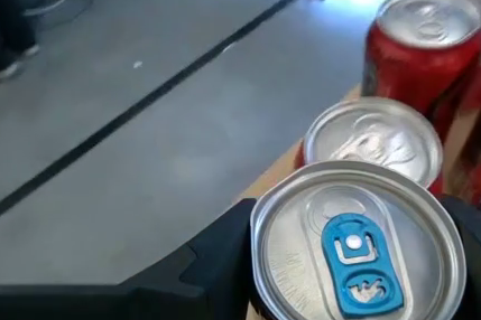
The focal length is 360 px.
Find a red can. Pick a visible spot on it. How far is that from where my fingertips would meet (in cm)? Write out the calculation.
Where the fingertips would meet: pixel (323, 214), depth ~ 11.0 cm
Red can: pixel (424, 39), depth ~ 18.8 cm
Forward = object depth - fingertip depth = 18.8 - 11.0 = 7.8 cm
Right of the fingertips ~ 6.0 cm
Down from the fingertips ~ -7.7 cm
Straight-line distance = sqrt(forward**2 + right**2 + down**2) = sqrt(7.8**2 + 6.0**2 + (-7.7)**2) = 12.5 cm
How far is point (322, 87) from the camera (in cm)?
179.2
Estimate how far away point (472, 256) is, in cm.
7.0
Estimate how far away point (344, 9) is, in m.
2.188
